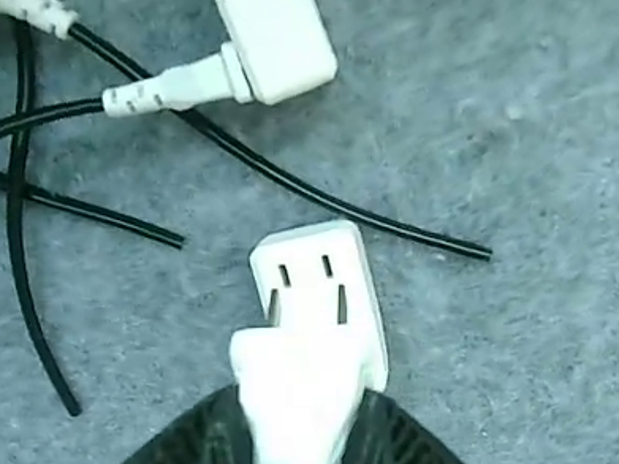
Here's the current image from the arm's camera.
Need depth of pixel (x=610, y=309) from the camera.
about 19.9cm
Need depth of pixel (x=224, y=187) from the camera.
about 20.6cm
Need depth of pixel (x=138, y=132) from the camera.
about 20.6cm
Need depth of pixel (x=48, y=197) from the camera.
about 21.0cm
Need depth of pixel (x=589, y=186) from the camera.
about 19.2cm
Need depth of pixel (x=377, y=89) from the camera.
about 19.4cm
